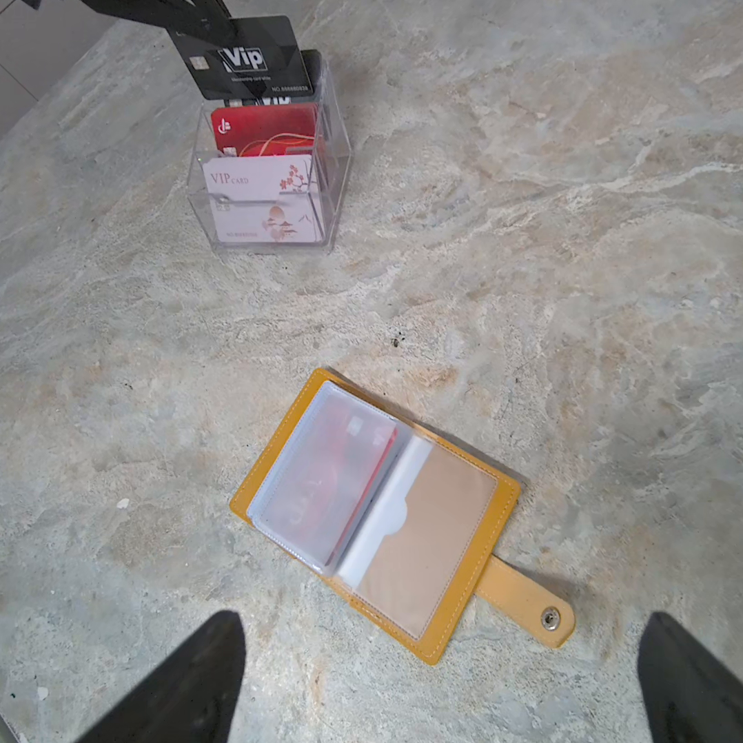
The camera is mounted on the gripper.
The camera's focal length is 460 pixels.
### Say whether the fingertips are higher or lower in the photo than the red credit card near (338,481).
Lower.

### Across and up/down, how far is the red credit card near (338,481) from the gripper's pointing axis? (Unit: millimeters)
Left by 55mm, then down by 98mm.

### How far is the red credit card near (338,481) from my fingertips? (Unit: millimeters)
Approx. 203mm.

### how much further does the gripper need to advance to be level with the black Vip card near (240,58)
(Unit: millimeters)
Approx. 333mm.

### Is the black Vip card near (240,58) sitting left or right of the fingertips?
Left.

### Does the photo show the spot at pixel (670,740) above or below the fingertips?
Below.

